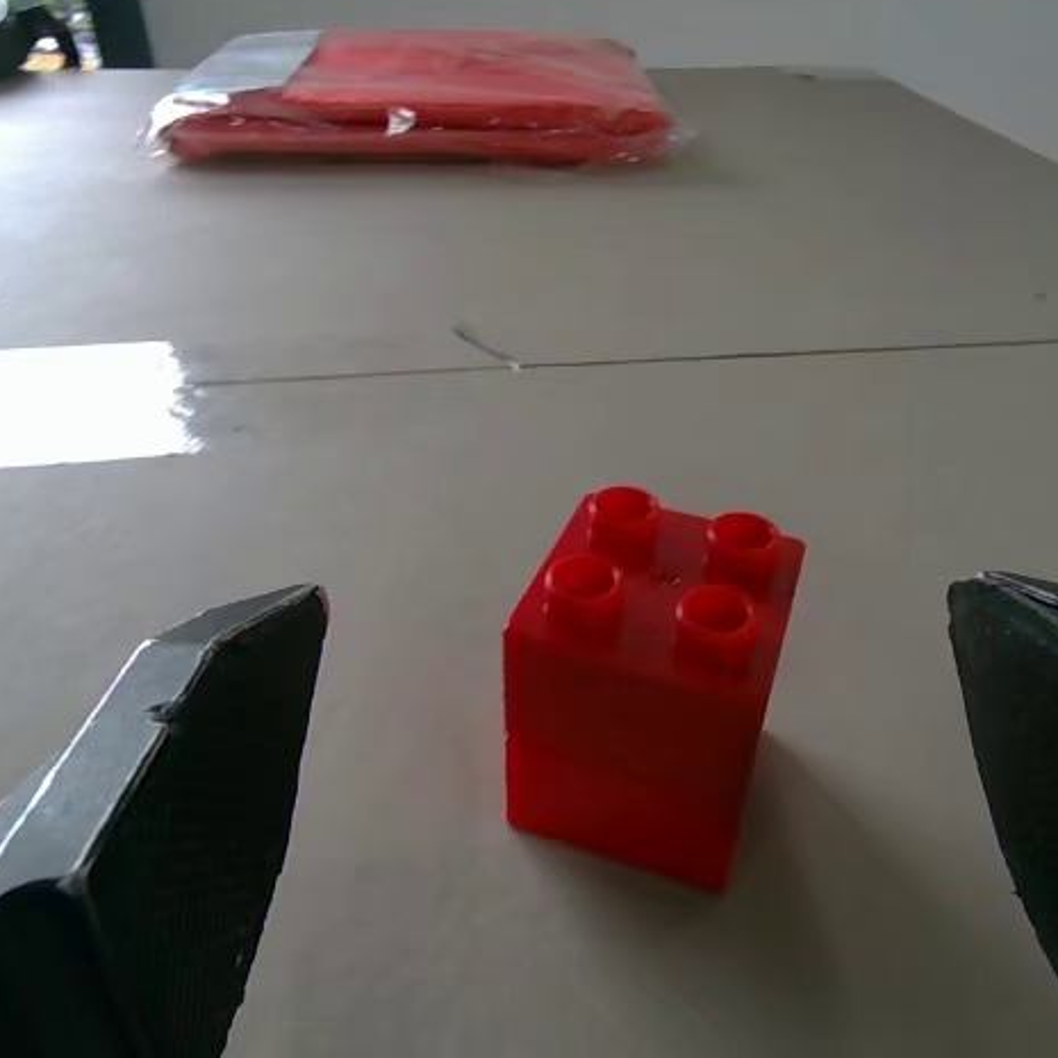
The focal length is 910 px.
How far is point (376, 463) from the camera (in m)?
0.199
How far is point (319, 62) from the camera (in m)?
0.409
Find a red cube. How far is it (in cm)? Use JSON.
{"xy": [654, 683], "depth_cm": 10.3}
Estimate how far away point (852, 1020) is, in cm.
10.3
